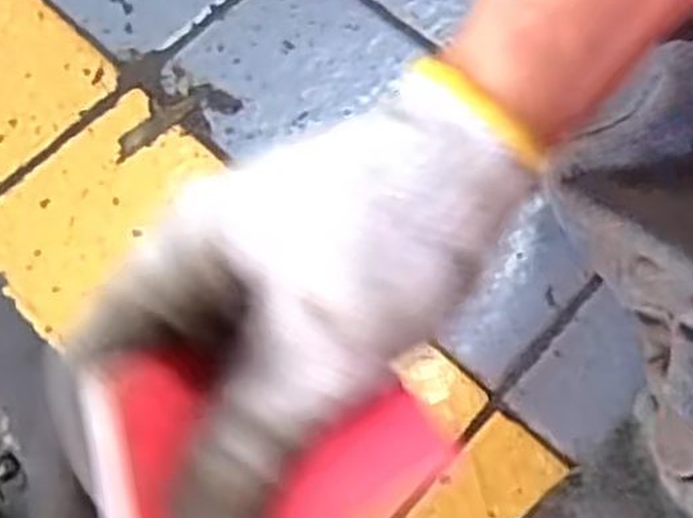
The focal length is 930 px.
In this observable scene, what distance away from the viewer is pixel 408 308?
248 millimetres

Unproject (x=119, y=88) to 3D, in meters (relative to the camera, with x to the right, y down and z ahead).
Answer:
(-0.153, -0.115, 0.611)

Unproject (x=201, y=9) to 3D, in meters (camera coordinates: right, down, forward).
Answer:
(-0.102, -0.176, 0.634)

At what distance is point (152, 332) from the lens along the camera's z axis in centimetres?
24.9

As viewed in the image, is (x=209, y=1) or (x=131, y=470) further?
(x=209, y=1)

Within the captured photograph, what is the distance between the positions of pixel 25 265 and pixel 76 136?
0.09 metres

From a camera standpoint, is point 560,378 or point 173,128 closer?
point 560,378

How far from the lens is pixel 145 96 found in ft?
1.99

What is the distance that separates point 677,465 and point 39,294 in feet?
1.18

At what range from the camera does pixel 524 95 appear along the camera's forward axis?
0.27 meters

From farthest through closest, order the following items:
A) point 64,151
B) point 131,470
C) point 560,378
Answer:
1. point 64,151
2. point 560,378
3. point 131,470

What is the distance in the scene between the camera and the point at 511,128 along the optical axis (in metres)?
0.26

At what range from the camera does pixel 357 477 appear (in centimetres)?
26.0

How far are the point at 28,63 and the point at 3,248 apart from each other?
5.34 inches

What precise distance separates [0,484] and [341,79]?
318 mm

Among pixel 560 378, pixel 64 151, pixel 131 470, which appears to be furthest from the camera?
pixel 64 151

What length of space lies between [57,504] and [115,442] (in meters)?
0.04

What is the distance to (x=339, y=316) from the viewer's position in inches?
9.57

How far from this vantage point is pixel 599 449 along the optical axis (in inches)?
20.02

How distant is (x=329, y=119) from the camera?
59.5cm

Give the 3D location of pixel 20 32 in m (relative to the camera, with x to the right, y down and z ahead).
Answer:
(-0.227, -0.158, 0.626)

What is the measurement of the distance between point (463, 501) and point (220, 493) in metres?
0.29

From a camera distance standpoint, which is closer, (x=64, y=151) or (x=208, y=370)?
(x=208, y=370)
